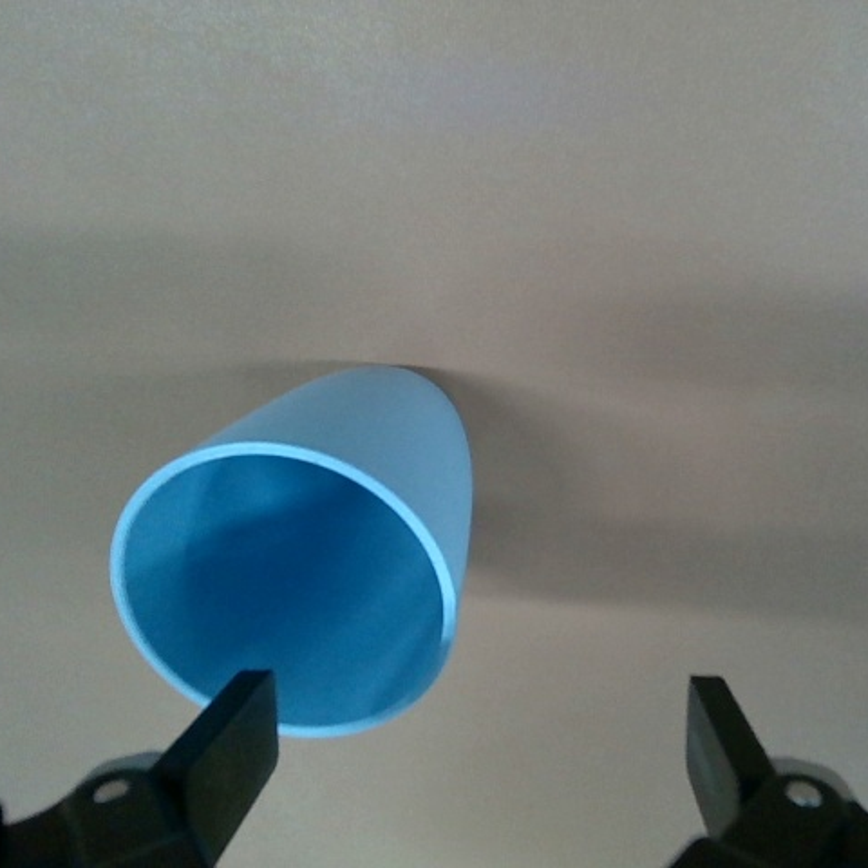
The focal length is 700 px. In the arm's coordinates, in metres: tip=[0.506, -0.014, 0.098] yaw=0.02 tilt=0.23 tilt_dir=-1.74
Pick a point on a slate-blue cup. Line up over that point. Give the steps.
Slate-blue cup: at (295, 550)
Going straight down, the gripper lands at: (514, 502)
Offset right in the picture ≈ -0.068 m
Offset up in the picture ≈ 0.002 m
Picture right, in the arm's axes = (cos(yaw), sin(yaw)) = (cos(0.02), sin(0.02)) = (1.000, 0.020)
Picture up, in the arm's axes = (-sin(yaw), cos(yaw)) = (-0.020, 1.000)
Move = offset right · picture right + offset up · picture up = -0.068 · (1.000, 0.020) + 0.002 · (-0.020, 1.000) = (-0.068, 0.001) m
New position = tip + move = (0.506, -0.014) + (-0.068, 0.001) = (0.438, -0.013) m
Length of the move = √((-0.068)² + 0.001²) = 0.068 m
Already lined up (within 0.02 m)? 0.068 ≥ 0.02, so no
